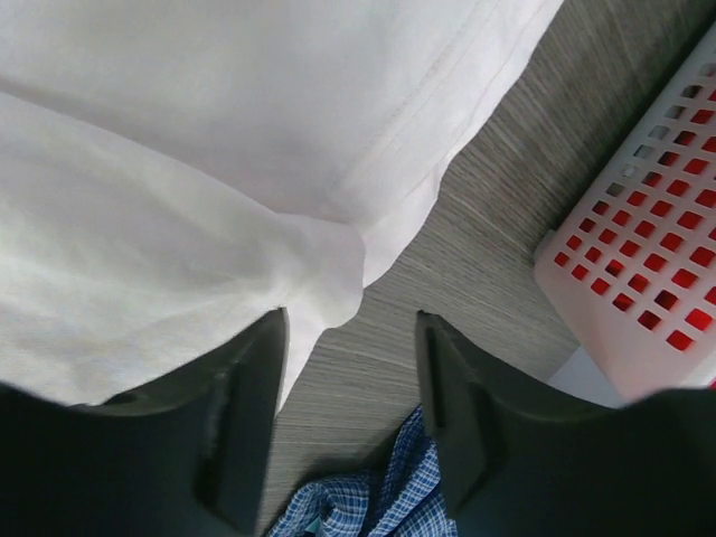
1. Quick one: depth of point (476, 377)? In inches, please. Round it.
3in
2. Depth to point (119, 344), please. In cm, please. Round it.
15cm
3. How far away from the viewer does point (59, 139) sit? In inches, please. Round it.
4in
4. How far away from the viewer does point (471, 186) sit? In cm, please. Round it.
20cm
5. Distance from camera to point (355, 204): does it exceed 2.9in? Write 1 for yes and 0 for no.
1
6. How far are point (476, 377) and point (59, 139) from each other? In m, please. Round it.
0.12m
